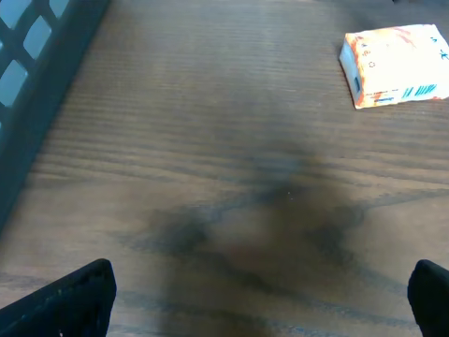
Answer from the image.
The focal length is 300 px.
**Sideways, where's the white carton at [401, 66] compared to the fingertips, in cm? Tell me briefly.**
That's 9.7cm to the right.

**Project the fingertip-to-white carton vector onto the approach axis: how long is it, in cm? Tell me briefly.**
About 14.7cm along the axis.

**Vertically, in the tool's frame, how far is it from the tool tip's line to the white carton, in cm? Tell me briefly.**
Nudge it 4.4cm up.

